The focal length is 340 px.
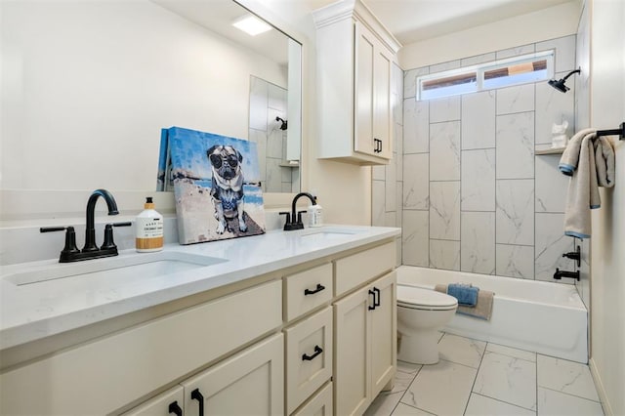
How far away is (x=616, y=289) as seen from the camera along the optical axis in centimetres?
149

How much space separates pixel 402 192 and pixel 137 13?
294 centimetres

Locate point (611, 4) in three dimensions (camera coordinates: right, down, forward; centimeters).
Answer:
(139, -95, 156)

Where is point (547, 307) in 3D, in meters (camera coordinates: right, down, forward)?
(1.64, 0.69, 2.34)

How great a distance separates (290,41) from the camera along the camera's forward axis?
2002mm

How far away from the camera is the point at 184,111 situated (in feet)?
4.60

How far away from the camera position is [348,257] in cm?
140

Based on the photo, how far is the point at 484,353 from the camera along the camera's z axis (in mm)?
2359

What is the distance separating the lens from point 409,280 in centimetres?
332

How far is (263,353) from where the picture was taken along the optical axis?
938 millimetres

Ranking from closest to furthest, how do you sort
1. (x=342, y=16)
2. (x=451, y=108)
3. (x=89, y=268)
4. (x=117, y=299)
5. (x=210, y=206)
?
(x=117, y=299)
(x=89, y=268)
(x=210, y=206)
(x=342, y=16)
(x=451, y=108)

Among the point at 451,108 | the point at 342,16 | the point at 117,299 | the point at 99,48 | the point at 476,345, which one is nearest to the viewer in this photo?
the point at 117,299

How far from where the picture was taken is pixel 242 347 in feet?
2.92

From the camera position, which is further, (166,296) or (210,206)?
(210,206)

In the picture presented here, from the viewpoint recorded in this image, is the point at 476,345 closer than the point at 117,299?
No

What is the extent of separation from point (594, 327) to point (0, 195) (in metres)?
2.92

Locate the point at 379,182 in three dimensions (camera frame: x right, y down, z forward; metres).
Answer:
(0.61, -0.24, 3.07)

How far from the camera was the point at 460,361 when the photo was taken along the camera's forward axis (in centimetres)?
224

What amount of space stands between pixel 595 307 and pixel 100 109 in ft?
9.01

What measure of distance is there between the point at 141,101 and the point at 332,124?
1.15 metres

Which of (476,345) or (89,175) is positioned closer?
(89,175)

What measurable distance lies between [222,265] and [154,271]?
0.31m

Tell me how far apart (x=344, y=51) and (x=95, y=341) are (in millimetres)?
1992
